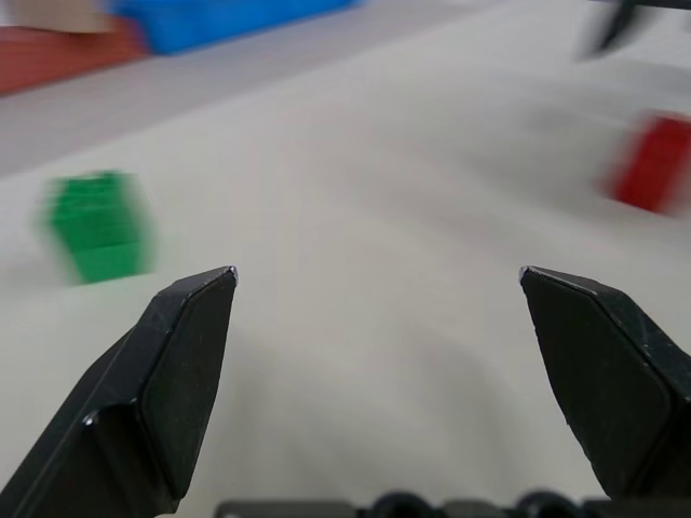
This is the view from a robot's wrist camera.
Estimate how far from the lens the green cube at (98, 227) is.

0.178 meters

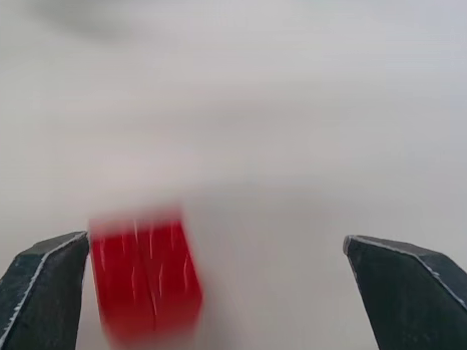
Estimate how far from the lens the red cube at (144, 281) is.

0.121 meters

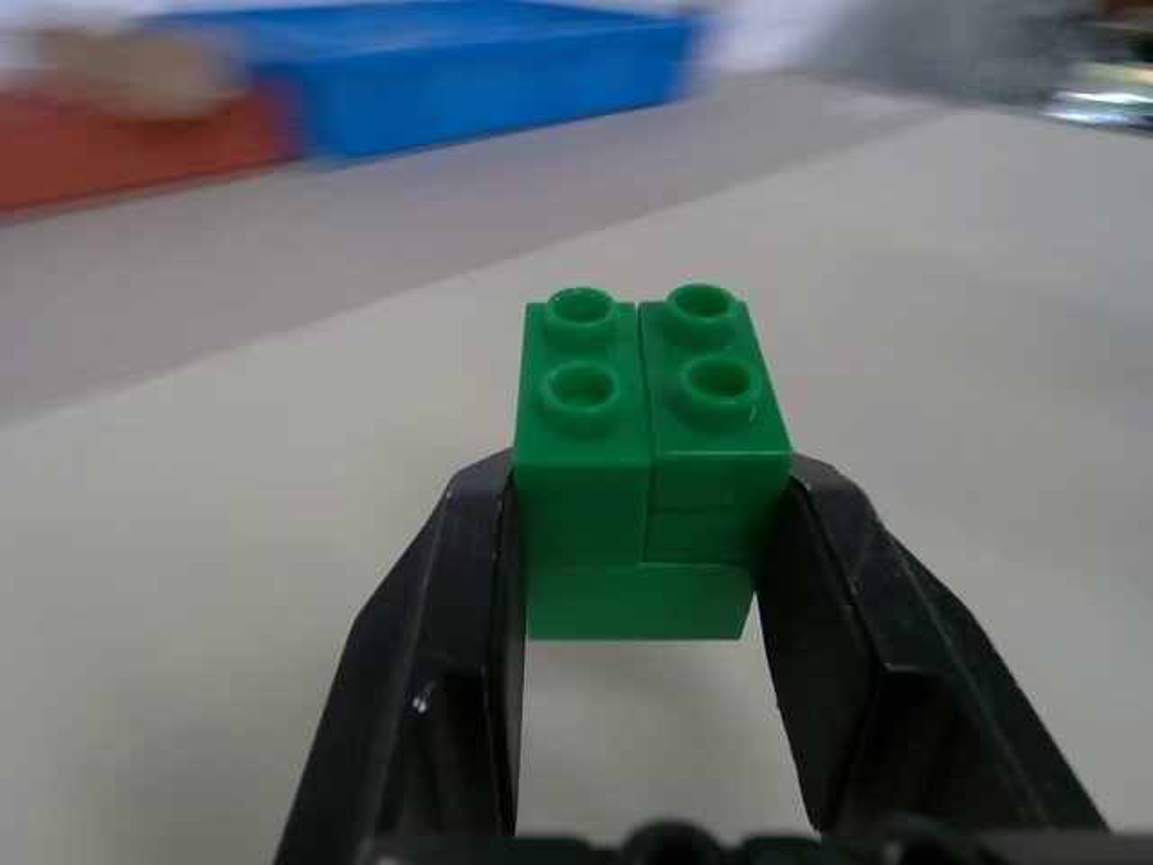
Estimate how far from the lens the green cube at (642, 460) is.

0.080 meters

